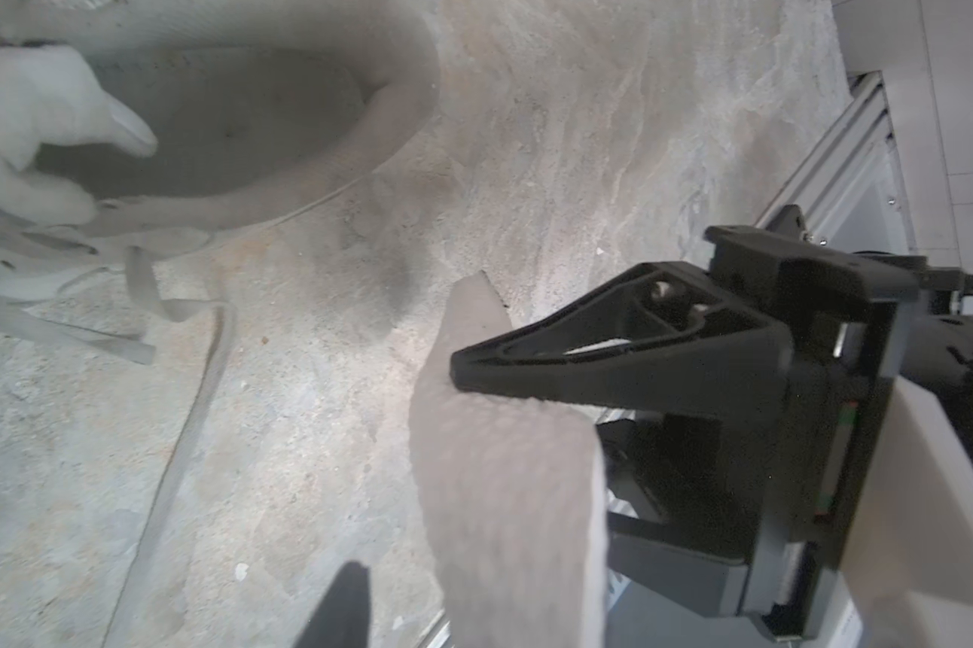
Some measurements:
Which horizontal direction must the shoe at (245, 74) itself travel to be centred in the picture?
Right.

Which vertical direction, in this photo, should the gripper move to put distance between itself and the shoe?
Down.

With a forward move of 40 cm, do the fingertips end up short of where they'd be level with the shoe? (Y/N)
N.

